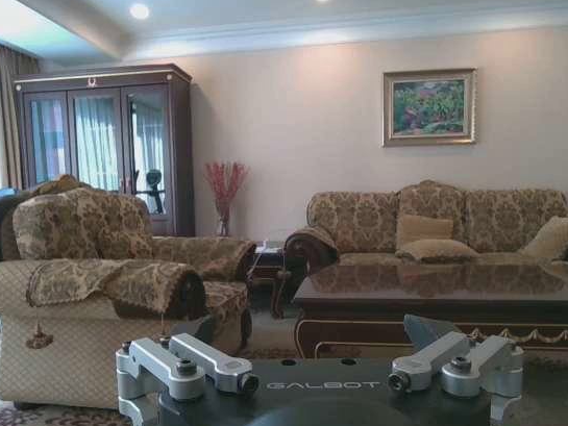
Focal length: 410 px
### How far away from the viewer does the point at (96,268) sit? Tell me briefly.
Seen from the camera, the point at (96,268) lies at a depth of 160.8 centimeters.

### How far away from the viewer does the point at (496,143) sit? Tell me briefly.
Seen from the camera, the point at (496,143) lies at a depth of 367.0 centimeters.

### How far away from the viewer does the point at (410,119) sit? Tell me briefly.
Seen from the camera, the point at (410,119) lies at a depth of 378.1 centimeters.

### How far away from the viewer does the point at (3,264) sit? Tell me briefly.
Seen from the camera, the point at (3,264) lies at a depth of 173.4 centimeters.

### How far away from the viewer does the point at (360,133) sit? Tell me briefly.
Seen from the camera, the point at (360,133) lies at a depth of 386.7 centimeters.

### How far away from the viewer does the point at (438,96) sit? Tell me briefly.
Seen from the camera, the point at (438,96) lies at a depth of 372.7 centimeters.

